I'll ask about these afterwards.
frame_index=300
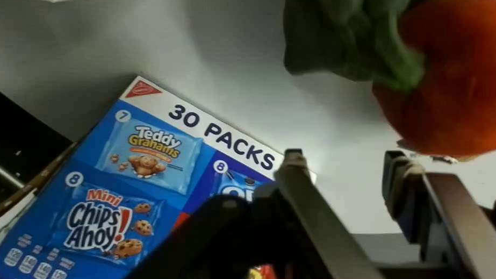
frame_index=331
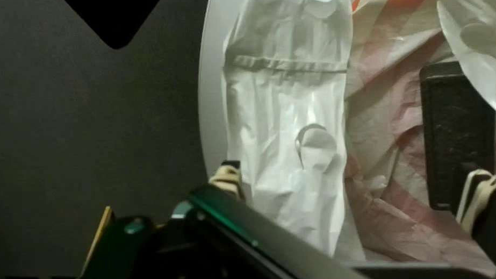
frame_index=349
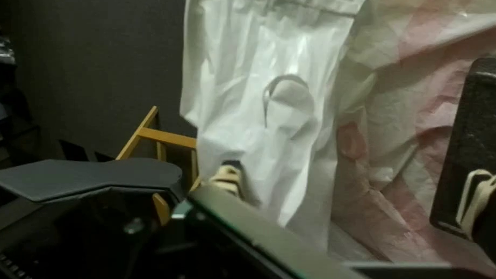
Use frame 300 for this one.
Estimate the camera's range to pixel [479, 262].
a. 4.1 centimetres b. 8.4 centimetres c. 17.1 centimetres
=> b. 8.4 centimetres
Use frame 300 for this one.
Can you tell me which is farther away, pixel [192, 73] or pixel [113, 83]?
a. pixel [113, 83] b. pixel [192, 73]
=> a. pixel [113, 83]
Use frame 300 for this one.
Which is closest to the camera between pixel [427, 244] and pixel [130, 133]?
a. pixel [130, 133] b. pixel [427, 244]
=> b. pixel [427, 244]
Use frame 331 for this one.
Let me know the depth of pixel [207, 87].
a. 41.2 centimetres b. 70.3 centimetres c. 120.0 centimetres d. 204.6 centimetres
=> a. 41.2 centimetres
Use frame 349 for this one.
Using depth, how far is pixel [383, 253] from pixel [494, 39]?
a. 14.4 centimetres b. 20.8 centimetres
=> b. 20.8 centimetres
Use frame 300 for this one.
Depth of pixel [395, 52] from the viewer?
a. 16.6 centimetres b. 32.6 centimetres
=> a. 16.6 centimetres
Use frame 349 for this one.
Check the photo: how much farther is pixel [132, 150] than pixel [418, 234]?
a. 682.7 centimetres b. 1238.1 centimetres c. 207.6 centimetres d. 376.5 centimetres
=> c. 207.6 centimetres
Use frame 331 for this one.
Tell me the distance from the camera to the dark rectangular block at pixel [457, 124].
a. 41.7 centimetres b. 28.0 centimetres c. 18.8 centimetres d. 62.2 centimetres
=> b. 28.0 centimetres
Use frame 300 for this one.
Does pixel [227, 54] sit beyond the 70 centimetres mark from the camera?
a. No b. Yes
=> a. No
